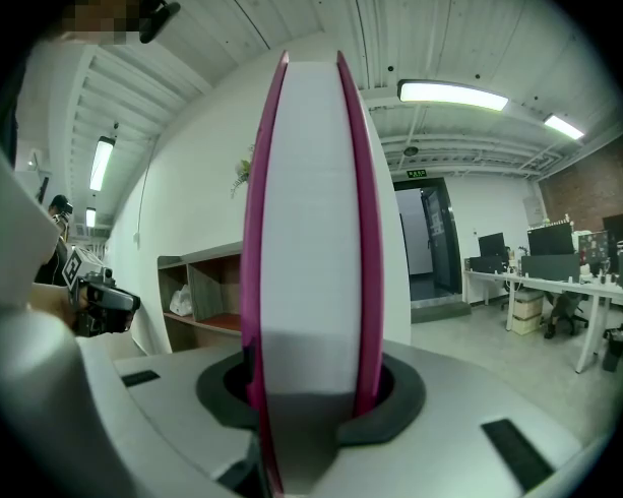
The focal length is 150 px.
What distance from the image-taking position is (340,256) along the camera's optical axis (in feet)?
0.243

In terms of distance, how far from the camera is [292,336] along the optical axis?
6.9 centimetres

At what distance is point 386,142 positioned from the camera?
1744 millimetres

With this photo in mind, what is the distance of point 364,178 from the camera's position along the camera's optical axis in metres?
0.076

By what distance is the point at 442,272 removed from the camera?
246.8 cm

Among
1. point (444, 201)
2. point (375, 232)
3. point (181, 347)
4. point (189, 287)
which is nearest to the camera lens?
point (375, 232)

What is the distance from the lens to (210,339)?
580 millimetres

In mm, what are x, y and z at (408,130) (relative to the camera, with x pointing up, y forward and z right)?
(1600, 1585, 1298)

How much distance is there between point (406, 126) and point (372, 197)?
2467 mm

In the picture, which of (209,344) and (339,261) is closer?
(339,261)

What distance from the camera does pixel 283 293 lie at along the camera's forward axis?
0.235 ft

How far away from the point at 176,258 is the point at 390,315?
94.7 centimetres

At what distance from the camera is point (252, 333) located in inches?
2.72

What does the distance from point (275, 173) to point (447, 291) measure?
3.537 metres

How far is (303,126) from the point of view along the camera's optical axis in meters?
0.085

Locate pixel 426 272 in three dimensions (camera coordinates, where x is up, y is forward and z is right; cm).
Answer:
(-49.0, 280.6, 243.6)

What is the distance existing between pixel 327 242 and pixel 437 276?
12.056 feet

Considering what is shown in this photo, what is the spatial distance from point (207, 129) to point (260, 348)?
123.1 cm

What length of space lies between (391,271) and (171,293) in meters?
0.927

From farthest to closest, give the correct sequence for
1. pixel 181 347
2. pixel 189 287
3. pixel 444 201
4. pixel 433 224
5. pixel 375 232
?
pixel 433 224 > pixel 444 201 > pixel 181 347 > pixel 189 287 > pixel 375 232

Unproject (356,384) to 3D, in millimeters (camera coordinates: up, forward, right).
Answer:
(-72, 64, 24)

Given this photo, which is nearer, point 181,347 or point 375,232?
point 375,232
